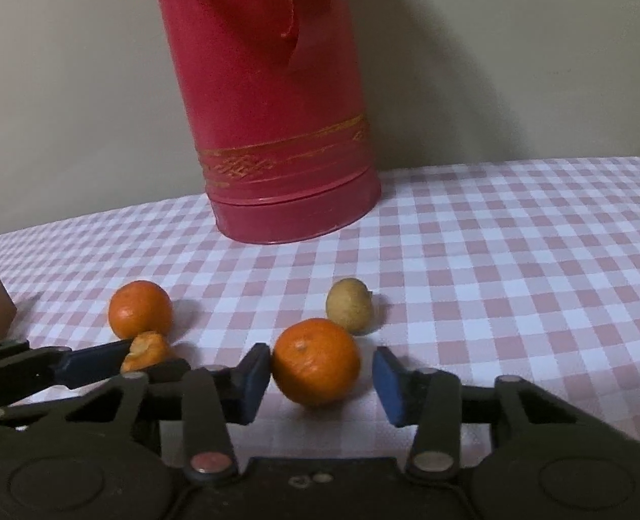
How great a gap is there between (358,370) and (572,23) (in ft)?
1.310

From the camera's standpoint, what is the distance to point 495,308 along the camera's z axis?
0.189 m

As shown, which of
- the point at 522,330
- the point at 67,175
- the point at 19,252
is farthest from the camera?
the point at 67,175

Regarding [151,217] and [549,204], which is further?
[151,217]

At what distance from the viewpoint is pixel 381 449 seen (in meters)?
0.138

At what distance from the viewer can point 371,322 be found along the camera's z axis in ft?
0.657

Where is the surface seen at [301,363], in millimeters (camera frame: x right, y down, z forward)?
(-7, 36, 130)

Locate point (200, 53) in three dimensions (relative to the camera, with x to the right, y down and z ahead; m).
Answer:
(-0.080, -0.138, 0.218)

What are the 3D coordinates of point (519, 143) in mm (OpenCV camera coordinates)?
(214, -126, 354)

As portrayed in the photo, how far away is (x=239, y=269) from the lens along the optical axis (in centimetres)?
26.6

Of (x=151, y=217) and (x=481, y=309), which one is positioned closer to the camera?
(x=481, y=309)

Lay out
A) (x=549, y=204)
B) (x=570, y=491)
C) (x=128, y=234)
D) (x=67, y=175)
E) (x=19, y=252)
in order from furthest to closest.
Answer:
(x=67, y=175) > (x=19, y=252) > (x=128, y=234) > (x=549, y=204) > (x=570, y=491)

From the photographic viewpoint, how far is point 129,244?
13.30 inches

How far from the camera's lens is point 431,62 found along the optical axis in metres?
0.326

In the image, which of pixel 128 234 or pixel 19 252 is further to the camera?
pixel 19 252

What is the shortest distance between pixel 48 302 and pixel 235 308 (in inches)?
7.84

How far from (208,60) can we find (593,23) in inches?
15.05

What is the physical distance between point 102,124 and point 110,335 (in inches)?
12.74

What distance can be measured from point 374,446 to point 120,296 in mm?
161

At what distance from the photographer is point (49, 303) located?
276 millimetres

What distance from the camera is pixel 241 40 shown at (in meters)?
0.205

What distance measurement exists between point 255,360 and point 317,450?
2.10 inches

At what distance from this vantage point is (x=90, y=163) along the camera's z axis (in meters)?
0.445
